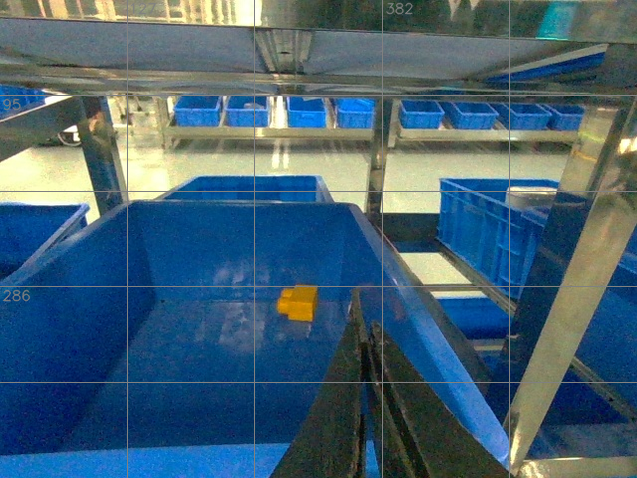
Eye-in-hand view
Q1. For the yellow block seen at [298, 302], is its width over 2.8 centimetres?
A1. yes

